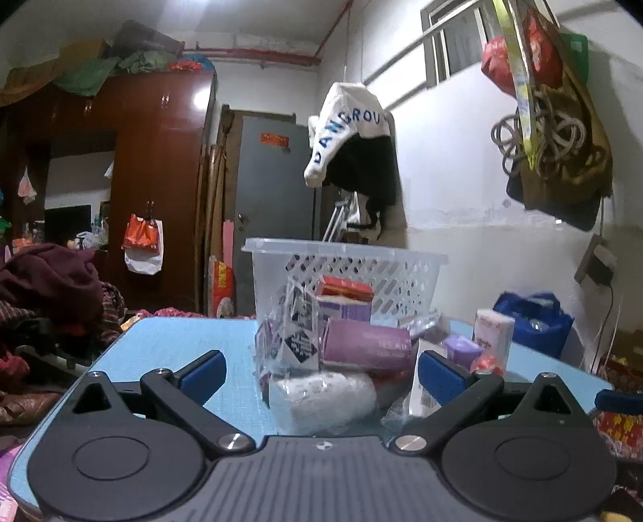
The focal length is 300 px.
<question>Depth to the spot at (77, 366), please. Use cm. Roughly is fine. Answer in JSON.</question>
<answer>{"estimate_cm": 61}</answer>
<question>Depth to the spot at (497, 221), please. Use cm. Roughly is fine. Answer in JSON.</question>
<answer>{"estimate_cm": 86}</answer>
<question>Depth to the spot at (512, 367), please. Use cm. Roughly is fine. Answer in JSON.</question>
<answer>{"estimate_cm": 32}</answer>
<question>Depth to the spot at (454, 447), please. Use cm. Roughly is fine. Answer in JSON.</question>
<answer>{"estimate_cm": 5}</answer>
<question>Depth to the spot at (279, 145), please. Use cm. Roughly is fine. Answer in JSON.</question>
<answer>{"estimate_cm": 264}</answer>
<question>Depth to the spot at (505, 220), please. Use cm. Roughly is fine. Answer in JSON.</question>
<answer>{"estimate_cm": 83}</answer>
